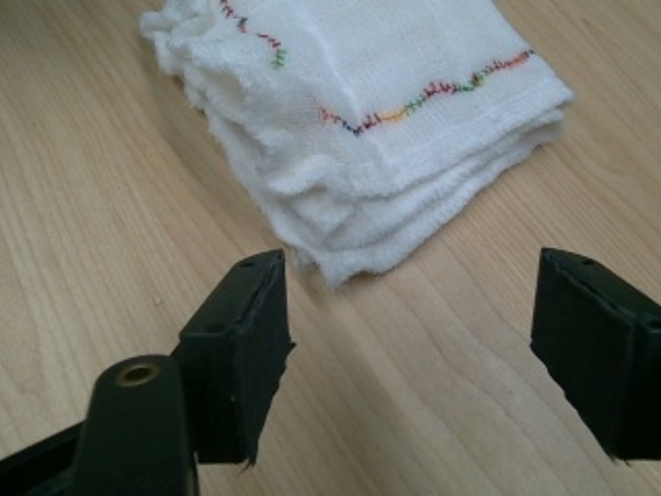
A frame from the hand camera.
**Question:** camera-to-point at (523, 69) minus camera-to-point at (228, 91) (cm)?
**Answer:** ~2.6 cm

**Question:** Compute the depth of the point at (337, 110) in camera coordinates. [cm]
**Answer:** ~16.4 cm

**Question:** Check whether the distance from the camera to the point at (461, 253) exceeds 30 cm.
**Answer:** no

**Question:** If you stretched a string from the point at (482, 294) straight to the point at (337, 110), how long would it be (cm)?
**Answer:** ~8.6 cm

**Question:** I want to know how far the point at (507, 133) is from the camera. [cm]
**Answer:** ~17.3 cm

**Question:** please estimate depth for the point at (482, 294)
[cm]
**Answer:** ~16.3 cm

